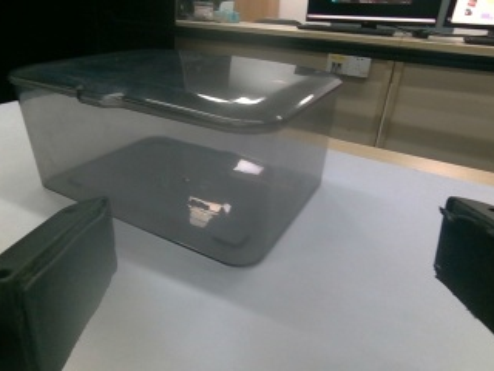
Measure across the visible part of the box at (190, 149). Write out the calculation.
Actual size ≈ 25.2 cm
Opposite edges: (23, 116), (320, 176)
Size in the image = √((320 - 23)² + (176 - 116)²) = 303 px
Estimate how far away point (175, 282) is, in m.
0.21
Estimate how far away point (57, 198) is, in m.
0.29
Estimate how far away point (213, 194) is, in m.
0.20
